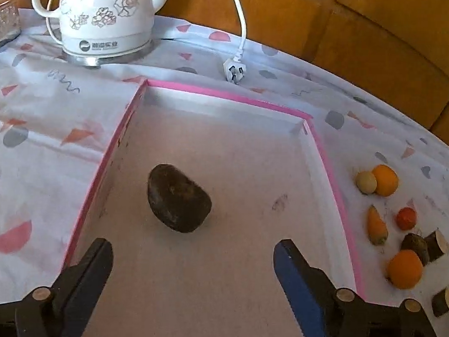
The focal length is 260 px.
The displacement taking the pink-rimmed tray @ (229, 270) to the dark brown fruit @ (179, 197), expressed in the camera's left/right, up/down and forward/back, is 3.3 centimetres left, 5.1 centimetres up and 0.5 centimetres back.
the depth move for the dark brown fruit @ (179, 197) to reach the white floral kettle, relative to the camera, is farther
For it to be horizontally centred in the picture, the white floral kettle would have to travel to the right.
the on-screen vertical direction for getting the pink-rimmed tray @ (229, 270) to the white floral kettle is up
